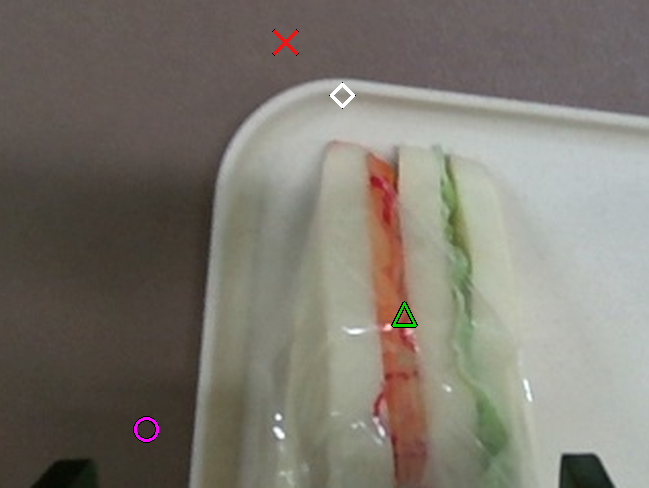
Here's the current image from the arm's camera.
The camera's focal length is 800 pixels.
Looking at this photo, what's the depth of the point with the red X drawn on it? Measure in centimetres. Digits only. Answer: 23.4
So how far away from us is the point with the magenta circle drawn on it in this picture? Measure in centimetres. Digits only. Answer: 25.4
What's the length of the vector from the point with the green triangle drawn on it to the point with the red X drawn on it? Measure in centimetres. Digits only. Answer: 9.0
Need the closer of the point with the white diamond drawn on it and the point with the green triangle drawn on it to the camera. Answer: point with the green triangle drawn on it
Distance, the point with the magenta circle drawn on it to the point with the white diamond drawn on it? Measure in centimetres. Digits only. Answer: 11.7
